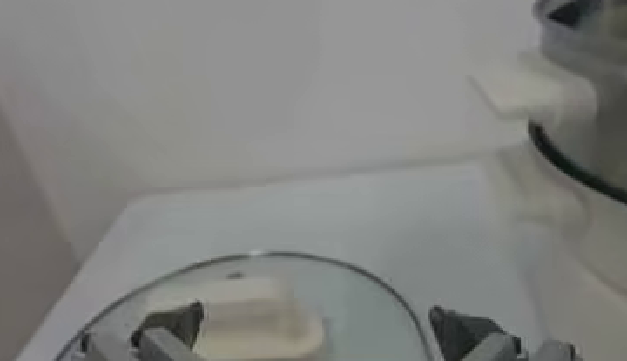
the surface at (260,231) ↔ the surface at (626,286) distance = 36.3 cm.
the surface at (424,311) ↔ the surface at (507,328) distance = 6.1 cm.
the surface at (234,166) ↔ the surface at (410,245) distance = 25.6 cm.
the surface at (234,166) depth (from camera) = 68.6 cm.
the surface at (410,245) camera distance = 52.3 cm.
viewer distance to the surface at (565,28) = 27.5 cm.
